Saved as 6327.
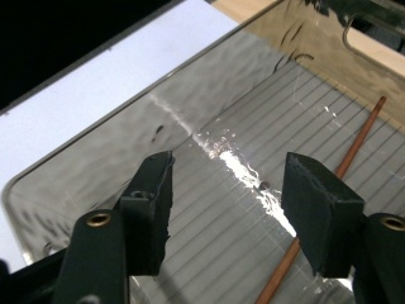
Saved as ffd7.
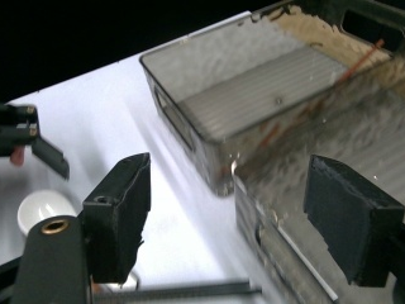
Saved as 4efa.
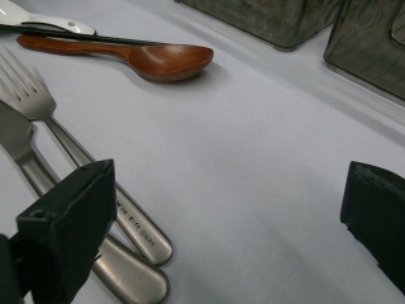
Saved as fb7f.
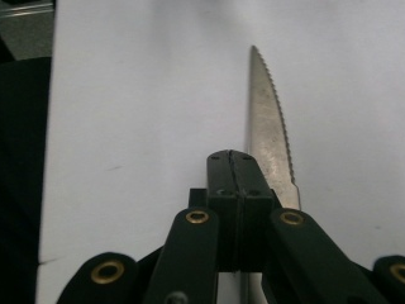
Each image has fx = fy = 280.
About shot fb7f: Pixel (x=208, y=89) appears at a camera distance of 129 mm.
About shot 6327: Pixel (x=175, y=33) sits 304 mm from the camera.
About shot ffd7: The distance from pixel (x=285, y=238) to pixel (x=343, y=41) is 318 mm.
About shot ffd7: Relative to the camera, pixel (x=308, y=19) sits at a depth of 368 mm.
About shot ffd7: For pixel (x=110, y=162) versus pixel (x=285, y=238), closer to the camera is pixel (x=285, y=238).
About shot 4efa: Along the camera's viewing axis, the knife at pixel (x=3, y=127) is 175 mm out.
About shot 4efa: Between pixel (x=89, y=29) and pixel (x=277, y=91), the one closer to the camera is pixel (x=277, y=91).
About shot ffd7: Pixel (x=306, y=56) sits 379 mm from the camera.
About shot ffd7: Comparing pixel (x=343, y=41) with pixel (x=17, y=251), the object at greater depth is pixel (x=343, y=41).
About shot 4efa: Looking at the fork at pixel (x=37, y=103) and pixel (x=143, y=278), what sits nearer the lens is pixel (x=143, y=278).
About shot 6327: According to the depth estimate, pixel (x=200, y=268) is 187 mm from the camera.
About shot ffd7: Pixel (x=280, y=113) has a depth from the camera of 209 mm.
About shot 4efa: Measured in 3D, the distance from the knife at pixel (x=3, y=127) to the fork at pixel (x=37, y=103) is 27 mm.
